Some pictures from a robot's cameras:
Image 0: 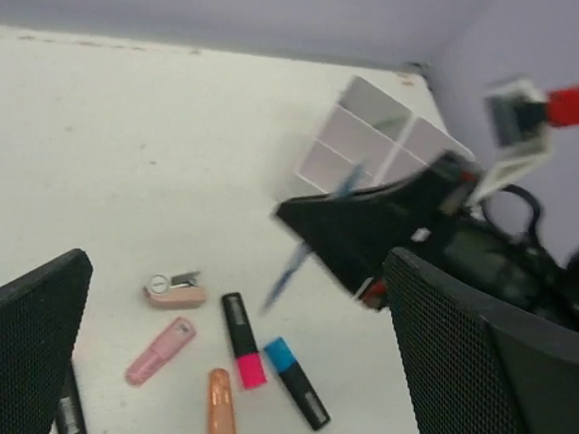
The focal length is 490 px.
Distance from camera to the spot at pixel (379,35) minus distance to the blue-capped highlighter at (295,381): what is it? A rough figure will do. ~33 centimeters.
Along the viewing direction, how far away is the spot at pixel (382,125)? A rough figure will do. ~67 centimeters.
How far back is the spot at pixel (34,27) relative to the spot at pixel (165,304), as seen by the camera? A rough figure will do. ~11 centimeters.
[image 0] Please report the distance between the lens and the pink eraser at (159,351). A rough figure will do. ~50 centimeters.
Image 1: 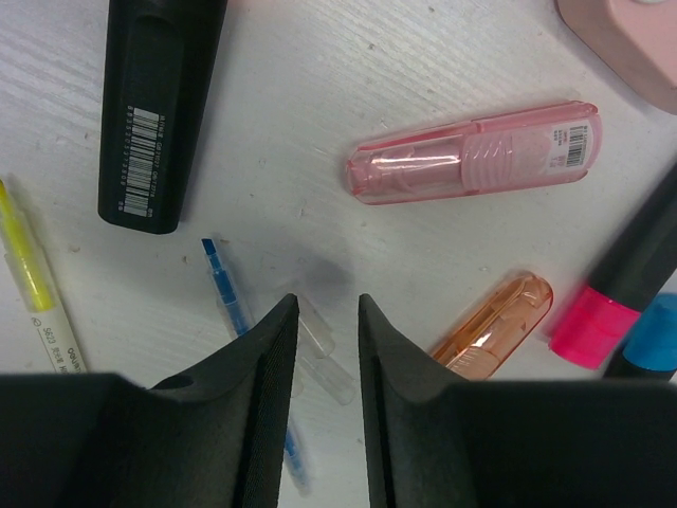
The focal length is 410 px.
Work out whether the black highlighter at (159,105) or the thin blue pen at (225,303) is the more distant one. The thin blue pen.
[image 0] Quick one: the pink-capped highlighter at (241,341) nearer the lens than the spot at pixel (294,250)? Yep.
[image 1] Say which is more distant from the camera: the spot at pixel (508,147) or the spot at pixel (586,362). The spot at pixel (586,362).
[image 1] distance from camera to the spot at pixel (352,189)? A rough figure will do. ~14 centimeters.
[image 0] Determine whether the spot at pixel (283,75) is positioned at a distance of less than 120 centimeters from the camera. Yep.
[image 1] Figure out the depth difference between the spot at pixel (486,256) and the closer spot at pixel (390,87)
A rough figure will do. ~3 centimeters.
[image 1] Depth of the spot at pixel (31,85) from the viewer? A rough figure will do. ~12 centimeters.
